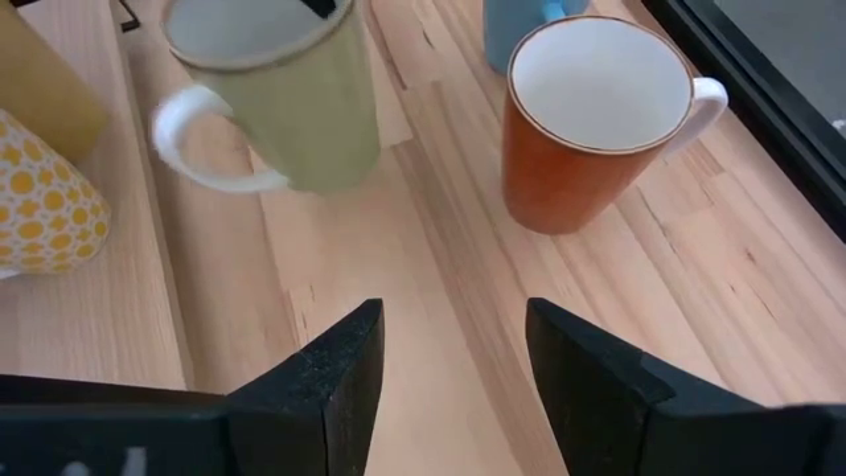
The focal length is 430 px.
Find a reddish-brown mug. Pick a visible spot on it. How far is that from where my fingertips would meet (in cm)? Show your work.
Where the fingertips would meet: pixel (465, 312), depth ≈ 10.9 cm
Reddish-brown mug: pixel (610, 105), depth ≈ 21.9 cm
Forward = object depth - fingertip depth = 21.9 - 10.9 = 11.0 cm
Right of the fingertips ≈ 8.5 cm
Down from the fingertips ≈ -8.8 cm
Distance = √(forward² + right² + down²) = √(11.0² + 8.5² + (-8.8)²) = 16.5 cm
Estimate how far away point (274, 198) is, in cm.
34.4
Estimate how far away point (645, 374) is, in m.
0.066
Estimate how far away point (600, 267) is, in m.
0.306
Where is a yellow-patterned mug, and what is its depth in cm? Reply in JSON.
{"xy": [54, 209], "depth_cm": 24.3}
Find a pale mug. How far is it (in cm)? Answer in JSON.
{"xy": [274, 60], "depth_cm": 18.8}
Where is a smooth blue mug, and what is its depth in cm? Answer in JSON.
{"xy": [504, 20], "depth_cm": 32.6}
